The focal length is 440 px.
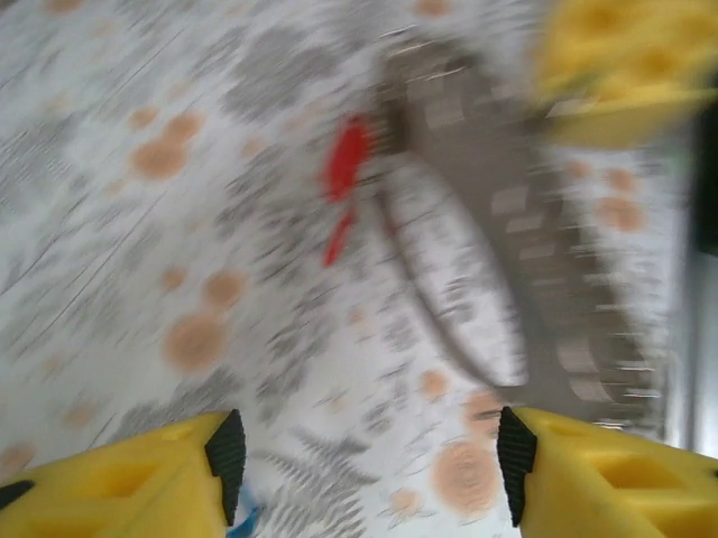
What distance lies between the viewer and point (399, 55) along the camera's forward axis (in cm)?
46.5

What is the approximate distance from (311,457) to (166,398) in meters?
0.099

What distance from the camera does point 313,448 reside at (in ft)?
0.872

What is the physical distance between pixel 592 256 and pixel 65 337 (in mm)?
394

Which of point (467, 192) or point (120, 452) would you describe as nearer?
point (120, 452)

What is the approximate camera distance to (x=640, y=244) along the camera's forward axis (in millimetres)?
361

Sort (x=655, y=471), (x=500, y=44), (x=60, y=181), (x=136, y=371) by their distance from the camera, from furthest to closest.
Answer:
(x=500, y=44) → (x=60, y=181) → (x=136, y=371) → (x=655, y=471)

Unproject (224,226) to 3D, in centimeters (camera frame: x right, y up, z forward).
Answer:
(-10.8, 3.3, 34.1)

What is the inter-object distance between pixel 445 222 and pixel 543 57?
0.779 feet

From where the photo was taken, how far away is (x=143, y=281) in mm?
313

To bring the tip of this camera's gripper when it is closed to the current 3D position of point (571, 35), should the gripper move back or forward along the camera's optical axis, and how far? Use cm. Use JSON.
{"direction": "forward", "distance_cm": 2.7}

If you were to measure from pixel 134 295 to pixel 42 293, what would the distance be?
0.207 ft

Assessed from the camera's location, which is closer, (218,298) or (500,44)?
(218,298)

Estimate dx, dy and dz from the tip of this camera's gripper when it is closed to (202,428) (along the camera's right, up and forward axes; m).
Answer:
(-0.032, 0.005, -0.013)

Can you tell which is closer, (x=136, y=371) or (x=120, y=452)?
(x=120, y=452)

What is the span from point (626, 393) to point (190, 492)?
0.313 meters

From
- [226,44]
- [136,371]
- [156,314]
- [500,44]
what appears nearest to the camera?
[136,371]

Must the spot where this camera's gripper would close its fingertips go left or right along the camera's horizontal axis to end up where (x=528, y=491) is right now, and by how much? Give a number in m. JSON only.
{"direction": "right", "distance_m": 0.028}

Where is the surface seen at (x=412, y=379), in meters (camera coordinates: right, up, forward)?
(0.033, -0.073, 0.292)

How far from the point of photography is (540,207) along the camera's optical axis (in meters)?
0.374

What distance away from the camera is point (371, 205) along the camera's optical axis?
0.362 meters

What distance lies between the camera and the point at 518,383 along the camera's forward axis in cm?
29.5

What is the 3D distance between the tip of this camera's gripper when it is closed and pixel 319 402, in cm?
19.5

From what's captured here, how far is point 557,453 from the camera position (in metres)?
0.070

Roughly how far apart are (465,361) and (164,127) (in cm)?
32.6

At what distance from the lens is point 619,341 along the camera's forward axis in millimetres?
316

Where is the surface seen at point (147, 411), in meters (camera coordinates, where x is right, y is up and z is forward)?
(-0.134, -0.088, 0.270)
